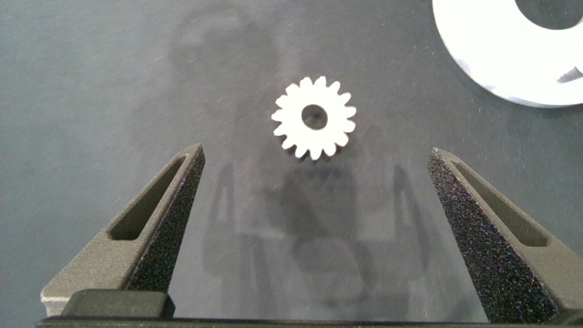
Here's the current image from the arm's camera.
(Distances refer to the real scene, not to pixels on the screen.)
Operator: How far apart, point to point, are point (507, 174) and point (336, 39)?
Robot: approx. 0.13 meters
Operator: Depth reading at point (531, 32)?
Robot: approx. 0.18 meters
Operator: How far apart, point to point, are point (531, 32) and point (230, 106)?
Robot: approx. 0.19 meters
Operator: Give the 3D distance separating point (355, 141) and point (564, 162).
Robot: approx. 0.13 meters
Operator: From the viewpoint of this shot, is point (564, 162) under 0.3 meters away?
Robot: yes
